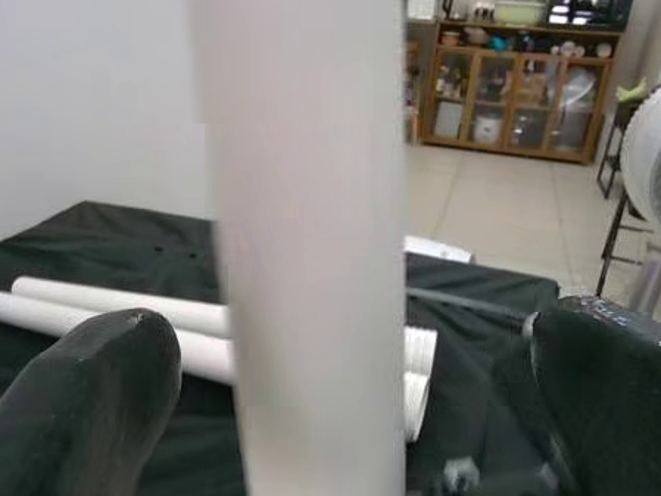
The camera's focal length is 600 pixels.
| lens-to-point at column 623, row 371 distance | 8 cm |
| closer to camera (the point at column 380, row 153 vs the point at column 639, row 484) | The point at column 639, row 484 |
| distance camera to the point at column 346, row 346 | 10 cm |
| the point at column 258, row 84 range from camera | 9 cm |
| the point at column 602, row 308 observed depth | 9 cm |
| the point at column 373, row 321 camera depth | 10 cm |
